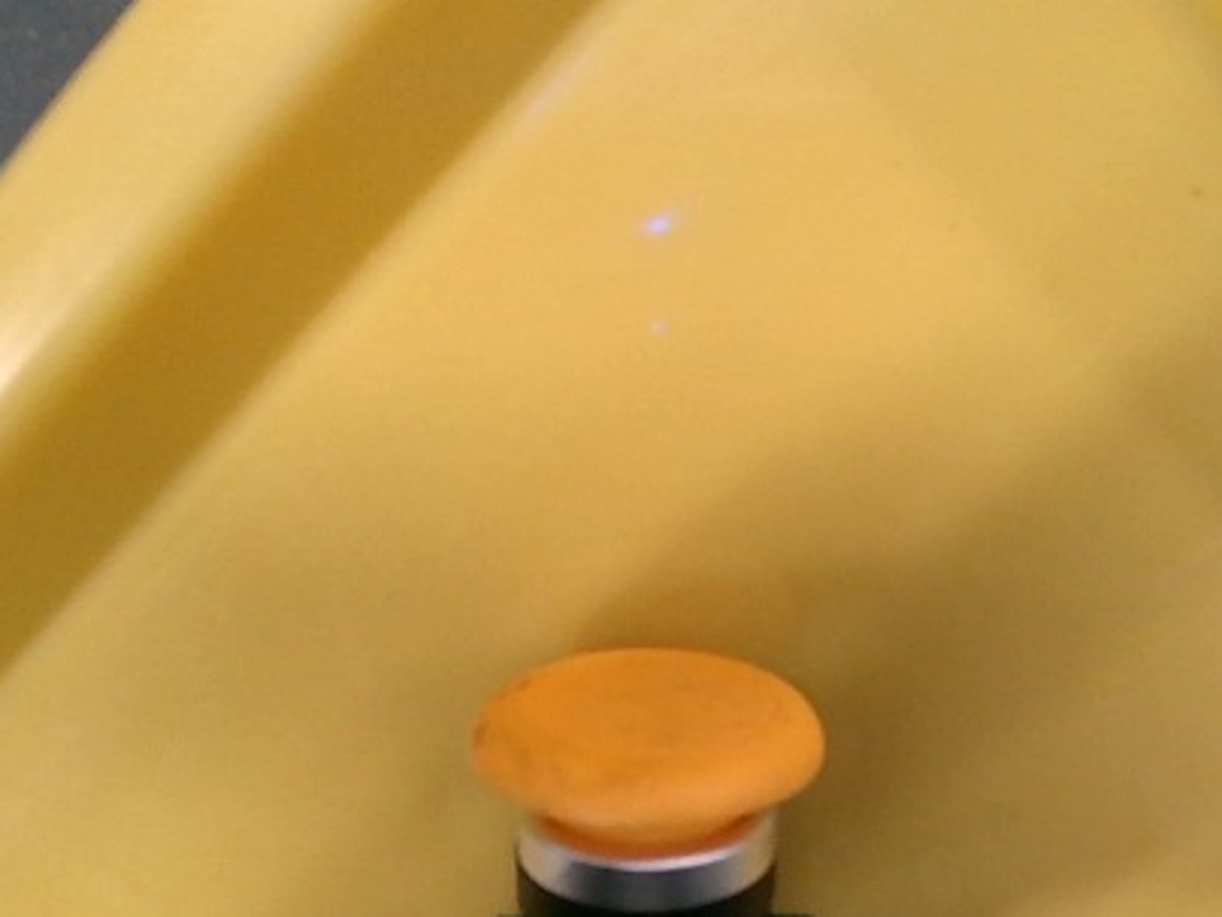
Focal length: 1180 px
Q1. Need depth of the shallow yellow plastic tray seen at <1063, 310> from the camera.
A1. 13.5 cm.

Q2. How long is the orange-capped button seen at <645, 752>?
A2. 3.8 cm.

Q3. From where this photo was taken, how far away is the orange-capped button seen at <645, 752>?
A3. 12.4 cm.

